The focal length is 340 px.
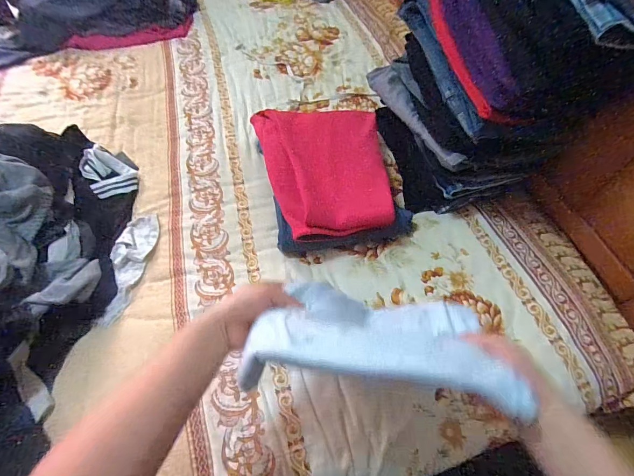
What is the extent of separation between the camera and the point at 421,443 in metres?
0.525

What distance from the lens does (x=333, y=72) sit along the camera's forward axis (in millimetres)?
993

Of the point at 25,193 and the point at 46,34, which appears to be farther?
the point at 46,34

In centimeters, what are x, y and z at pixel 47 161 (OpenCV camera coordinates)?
(-58.8, -16.6, 74.3)

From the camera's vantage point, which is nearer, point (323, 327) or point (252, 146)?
point (323, 327)

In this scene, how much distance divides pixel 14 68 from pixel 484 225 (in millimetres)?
1384

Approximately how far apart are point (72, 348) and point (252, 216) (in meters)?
0.399

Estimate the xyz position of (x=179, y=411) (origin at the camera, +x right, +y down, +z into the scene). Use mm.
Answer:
(-133, 168, 331)

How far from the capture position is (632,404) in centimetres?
57.8

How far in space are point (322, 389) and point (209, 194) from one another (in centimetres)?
47.2

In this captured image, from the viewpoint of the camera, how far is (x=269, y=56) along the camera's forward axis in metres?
1.027

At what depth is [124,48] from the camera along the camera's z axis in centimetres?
107.7

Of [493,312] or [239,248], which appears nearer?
[493,312]

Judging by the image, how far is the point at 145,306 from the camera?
63.6 centimetres

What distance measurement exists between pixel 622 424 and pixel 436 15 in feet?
2.592

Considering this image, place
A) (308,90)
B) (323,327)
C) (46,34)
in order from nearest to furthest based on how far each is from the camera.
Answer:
1. (323,327)
2. (308,90)
3. (46,34)

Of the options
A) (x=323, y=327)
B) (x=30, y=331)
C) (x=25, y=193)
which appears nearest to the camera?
(x=323, y=327)

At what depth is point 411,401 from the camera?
21.34 inches

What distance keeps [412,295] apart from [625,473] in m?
0.369

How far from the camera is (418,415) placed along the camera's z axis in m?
0.536

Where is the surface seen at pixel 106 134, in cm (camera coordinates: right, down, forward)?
(-54.2, -26.7, 87.6)

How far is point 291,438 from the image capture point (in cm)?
51.8

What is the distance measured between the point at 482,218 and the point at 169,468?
0.712 meters
